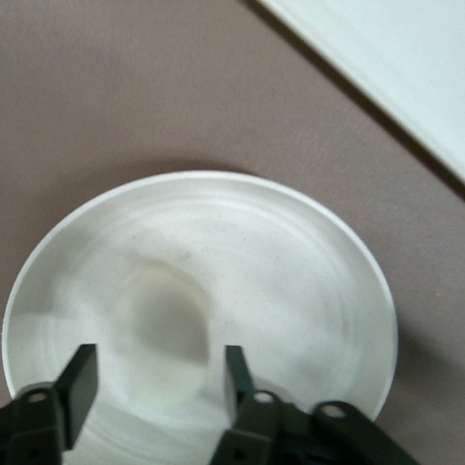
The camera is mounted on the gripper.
### How far left or right of the fingertips is the tray at (413, 77)?
Roughly 0.113 m right.

### Exercise: find the lateral displacement from the fingertips to the plate at (306, 262).
Something like 0.070 m right.

### Give me the range from the camera to the plate at (306, 262).
Depth: 0.181 m.

### In the camera on the hand, the pale bun at (162, 325) is how much up or down from the gripper center line?
0.012 m up relative to the gripper axis.

### If we only count the gripper's forward direction, how far is the tray at (413, 77) from the fingertips?
It's 0.013 m.

